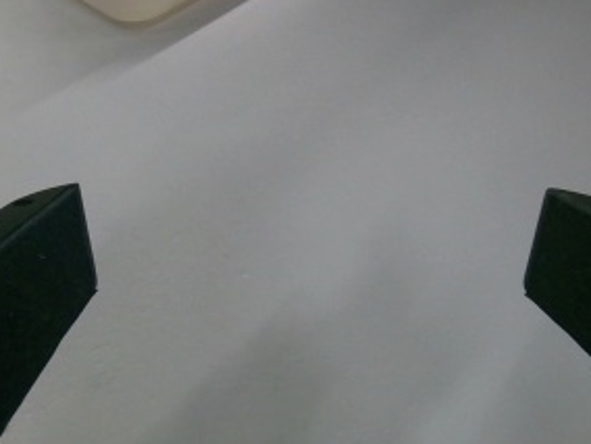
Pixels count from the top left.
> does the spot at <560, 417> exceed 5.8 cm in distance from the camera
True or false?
True
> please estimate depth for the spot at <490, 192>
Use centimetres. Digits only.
18.5
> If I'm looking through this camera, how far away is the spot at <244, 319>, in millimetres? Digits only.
153
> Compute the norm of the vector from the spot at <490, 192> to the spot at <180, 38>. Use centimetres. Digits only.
17.7
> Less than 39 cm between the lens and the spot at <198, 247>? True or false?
True
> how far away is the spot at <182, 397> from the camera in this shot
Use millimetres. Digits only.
139
